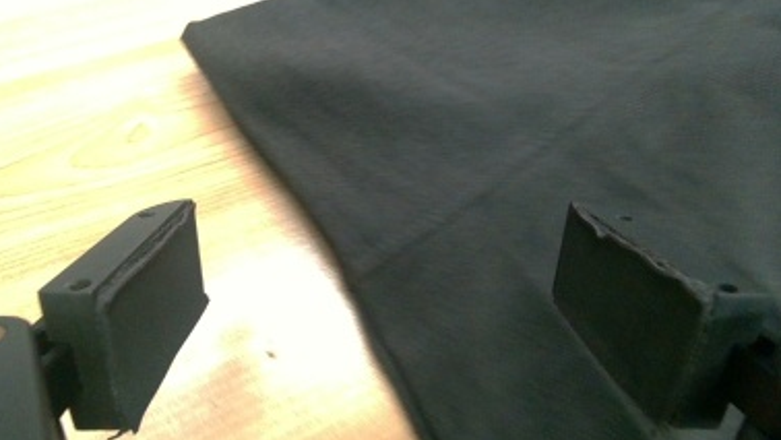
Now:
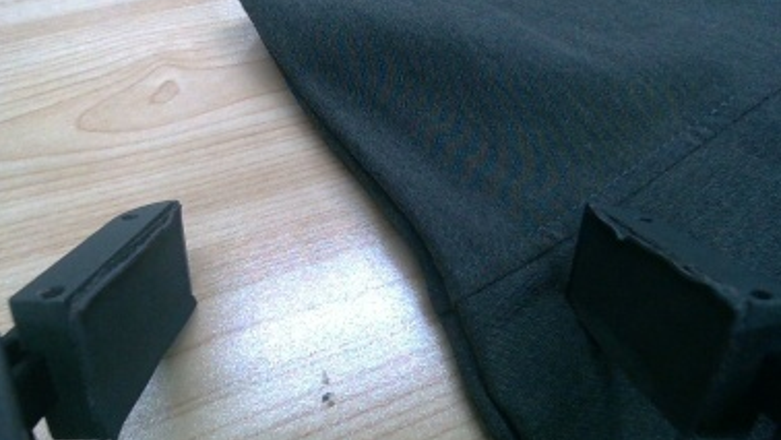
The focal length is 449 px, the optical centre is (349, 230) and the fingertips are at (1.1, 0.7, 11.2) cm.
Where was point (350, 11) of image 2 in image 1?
[277, 64]
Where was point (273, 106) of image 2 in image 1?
[224, 140]
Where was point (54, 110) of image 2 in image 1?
[52, 152]
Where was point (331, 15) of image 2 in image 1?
[263, 67]
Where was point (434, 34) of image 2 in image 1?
[343, 79]
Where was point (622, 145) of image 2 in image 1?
[485, 154]
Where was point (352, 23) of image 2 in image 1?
[279, 73]
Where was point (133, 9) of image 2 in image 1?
[107, 62]
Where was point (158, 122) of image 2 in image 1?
[135, 158]
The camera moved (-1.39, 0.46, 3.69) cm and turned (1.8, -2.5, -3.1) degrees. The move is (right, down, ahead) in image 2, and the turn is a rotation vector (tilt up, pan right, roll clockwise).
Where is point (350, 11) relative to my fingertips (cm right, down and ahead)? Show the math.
In image 1: (277, 64)
Lens distortion: small
Without the rotation = (277, 64) rotated by (-1.8, 2.5, 3.1) degrees = (306, 78)
Disparity in y = 78 - 11 = 67 px
Pixels from centre = 78 - 230 = -152 px
Depth = (focal length * move down - pixels from centre * move ahead) / disparity = (449 * 0.46 - (-152) * 3.69) / 67 = (206.54 - (-560.88)) / 67 = 767.42 / 67 = 11.5 cm
Right of the camera = (x - centre x) * depth / focal length = (350 - 349) * 11.5 / 449 = 0.0 cm
Down from the camera = (y - centre y) * depth / focal length = (11 - 230) * 11.5 / 449 = -5.6 cm
Offset = (right, down, depth) - fingertips = (0.0, -5.6, 11.5) - (1.1, 0.7, 11.2) = (-1.1, -6.3, 0.3) cm
Between the fingers? no
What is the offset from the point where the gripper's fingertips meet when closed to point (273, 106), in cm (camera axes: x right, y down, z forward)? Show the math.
In image 1: (224, 140)
Lens distortion: small
Without the rotation = (224, 140) rotated by (-1.8, 2.5, 3.1) degrees = (250, 149)
Disparity in y = 149 - 106 = 43 px
Pixels from centre = 149 - 230 = -81 px
Depth = (focal length * move down - pixels from centre * move ahead) / disparity = (449 * 0.46 - (-81) * 3.69) / 43 = (206.54 - (-298.89)) / 43 = 505.43 / 43 = 11.8 cm
Right of the camera = (x - centre x) * depth / focal length = (273 - 349) * 11.8 / 449 = -2.0 cm
Down from the camera = (y - centre y) * depth / focal length = (106 - 230) * 11.8 / 449 = -3.3 cm
Offset = (right, down, depth) - fingertips = (-2.0, -3.3, 11.8) - (1.1, 0.7, 11.2) = (-3.1, -4.0, 0.6) cm
Between the fingers? no
